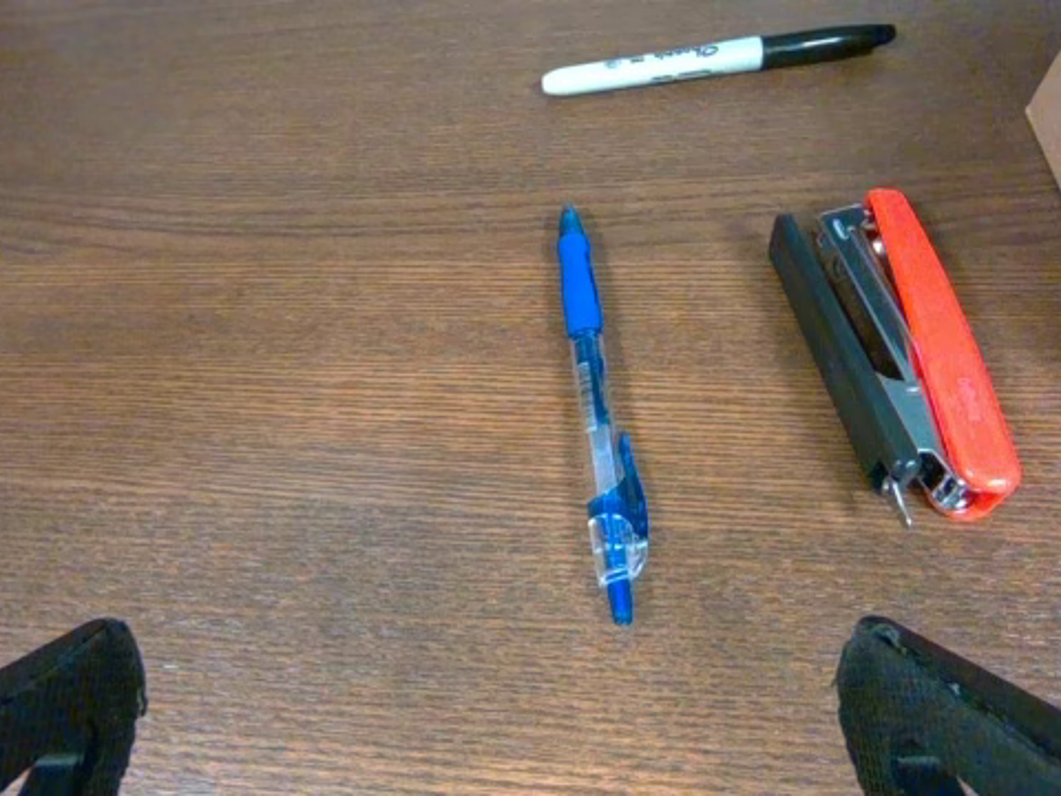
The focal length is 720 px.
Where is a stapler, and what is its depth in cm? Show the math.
Position in the image: (867, 286)
Opposite edges: (834, 211), (969, 519)
Apparent span = √((969 - 834)² + (519 - 211)²) = 336 px
Actual span ≈ 10.0 cm
Distance = focal length × actual span / apparent span = 720 × 10.0 / 336 = 21.4 cm
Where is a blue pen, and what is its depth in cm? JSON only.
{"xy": [617, 518], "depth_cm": 19.3}
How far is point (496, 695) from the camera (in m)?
0.18
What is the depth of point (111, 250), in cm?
29.0
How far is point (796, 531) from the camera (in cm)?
19.4
